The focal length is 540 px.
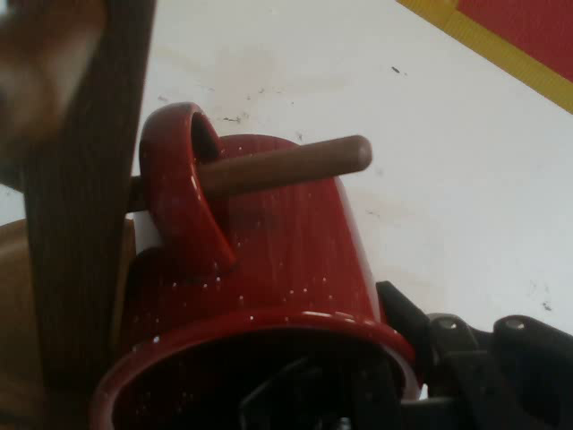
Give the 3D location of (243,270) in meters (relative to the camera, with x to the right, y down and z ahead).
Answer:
(-0.010, 0.013, 0.127)

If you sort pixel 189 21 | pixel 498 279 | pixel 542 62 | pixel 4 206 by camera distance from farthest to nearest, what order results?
pixel 542 62
pixel 189 21
pixel 498 279
pixel 4 206

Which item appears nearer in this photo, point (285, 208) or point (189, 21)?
point (285, 208)

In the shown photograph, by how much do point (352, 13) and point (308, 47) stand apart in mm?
78

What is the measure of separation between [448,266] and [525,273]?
60 millimetres

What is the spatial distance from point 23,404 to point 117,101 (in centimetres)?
17.4

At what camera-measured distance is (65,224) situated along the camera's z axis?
0.435 ft

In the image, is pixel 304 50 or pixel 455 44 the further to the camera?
pixel 455 44

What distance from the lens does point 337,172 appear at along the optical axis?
133 mm

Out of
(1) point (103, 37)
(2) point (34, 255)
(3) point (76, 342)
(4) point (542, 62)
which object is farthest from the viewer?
(4) point (542, 62)

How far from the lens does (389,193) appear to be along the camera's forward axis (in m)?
0.383

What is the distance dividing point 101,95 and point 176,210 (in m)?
0.032

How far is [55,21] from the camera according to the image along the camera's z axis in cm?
8.1

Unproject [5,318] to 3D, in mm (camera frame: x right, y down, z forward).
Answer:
(-123, 46, 239)

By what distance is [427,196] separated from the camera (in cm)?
39.3

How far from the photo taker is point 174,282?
5.05 inches

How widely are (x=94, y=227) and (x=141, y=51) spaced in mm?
54

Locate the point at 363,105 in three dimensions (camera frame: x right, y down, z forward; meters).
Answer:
(0.061, -0.086, 0.428)

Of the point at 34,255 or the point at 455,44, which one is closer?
the point at 34,255

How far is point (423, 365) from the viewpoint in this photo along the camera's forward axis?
0.136 meters

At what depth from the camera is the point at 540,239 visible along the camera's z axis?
404 mm

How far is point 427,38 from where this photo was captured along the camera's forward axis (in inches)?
20.21

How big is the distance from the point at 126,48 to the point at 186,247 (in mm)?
48
